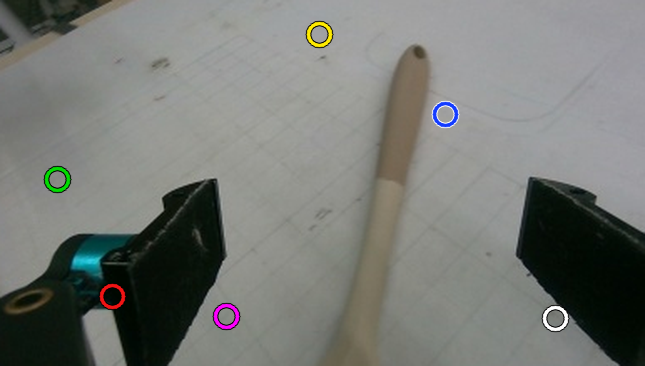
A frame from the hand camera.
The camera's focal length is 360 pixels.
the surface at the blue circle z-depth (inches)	9
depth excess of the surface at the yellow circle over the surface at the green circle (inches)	2
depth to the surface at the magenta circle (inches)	7
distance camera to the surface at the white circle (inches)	6
